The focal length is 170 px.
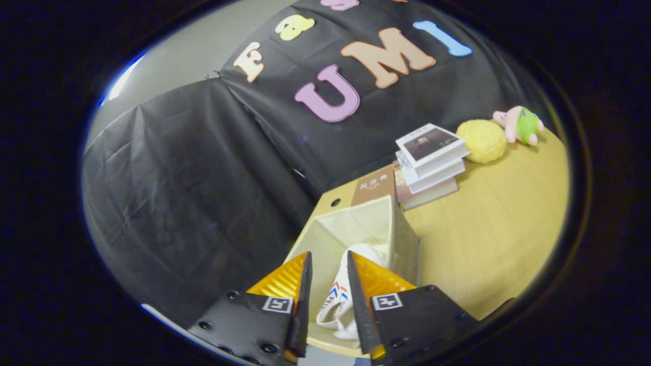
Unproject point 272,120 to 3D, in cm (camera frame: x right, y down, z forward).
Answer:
(-39.5, -54.0, 99.9)

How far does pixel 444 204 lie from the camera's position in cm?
37.7

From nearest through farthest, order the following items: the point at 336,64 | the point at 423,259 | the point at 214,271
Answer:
the point at 423,259, the point at 214,271, the point at 336,64

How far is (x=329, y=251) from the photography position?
373 mm

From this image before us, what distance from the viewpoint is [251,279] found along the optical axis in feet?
2.082

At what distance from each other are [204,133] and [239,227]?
2.172 feet

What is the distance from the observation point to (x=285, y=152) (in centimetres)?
107.2

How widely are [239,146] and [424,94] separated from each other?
42.95 inches

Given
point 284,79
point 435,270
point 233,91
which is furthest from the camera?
point 233,91

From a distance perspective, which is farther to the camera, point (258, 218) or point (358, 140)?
point (358, 140)

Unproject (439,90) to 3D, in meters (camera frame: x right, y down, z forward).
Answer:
(0.541, -0.567, 0.547)

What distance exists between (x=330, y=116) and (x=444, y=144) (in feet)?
2.238

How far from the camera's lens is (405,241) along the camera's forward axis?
24.0 centimetres

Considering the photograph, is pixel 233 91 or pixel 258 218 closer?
pixel 258 218

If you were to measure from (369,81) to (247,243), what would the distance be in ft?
3.687

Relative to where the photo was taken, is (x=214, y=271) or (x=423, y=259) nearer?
(x=423, y=259)

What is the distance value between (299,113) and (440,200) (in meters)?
0.927

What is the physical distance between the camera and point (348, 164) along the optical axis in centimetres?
102.9

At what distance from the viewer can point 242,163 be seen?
0.850 m

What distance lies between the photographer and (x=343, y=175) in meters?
1.085

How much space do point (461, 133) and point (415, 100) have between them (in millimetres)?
395

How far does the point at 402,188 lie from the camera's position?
1.589ft

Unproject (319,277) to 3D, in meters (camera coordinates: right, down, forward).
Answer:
(-0.025, 0.224, 0.320)
